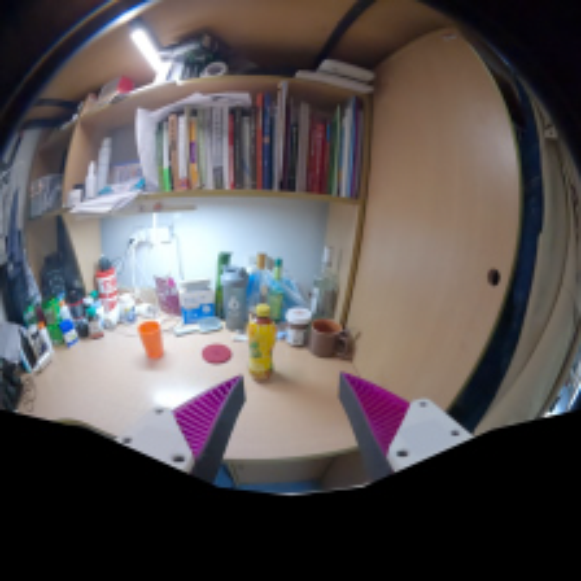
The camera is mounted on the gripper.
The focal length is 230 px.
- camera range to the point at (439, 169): 0.31 m.
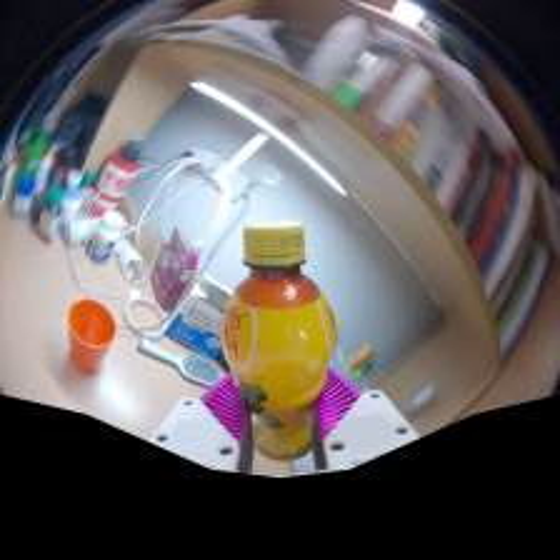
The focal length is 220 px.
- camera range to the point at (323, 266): 0.59 m.
